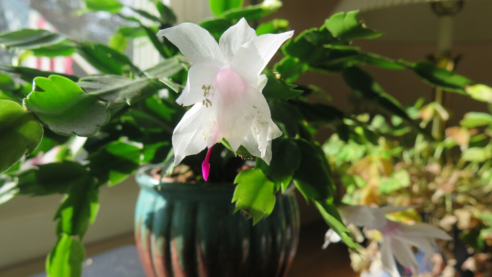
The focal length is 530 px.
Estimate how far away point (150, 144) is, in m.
0.38
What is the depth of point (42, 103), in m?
0.23
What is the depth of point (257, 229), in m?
0.36
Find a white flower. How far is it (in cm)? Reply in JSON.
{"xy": [225, 89], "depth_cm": 22.2}
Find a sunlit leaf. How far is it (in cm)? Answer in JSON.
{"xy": [119, 88], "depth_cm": 25.5}
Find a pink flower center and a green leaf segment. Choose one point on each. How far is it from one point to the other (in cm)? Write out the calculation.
Pink flower center: pixel (206, 165), depth ≈ 23.7 cm
Green leaf segment: pixel (66, 106), depth ≈ 23.4 cm
Gap across the image ≈ 6.8 cm
Depth gap = 23.7 − 23.4 = 0.3 cm
Distance = √(gap across the image² + depth gap²) = √(6.8² + 0.3²) = 6.8 cm
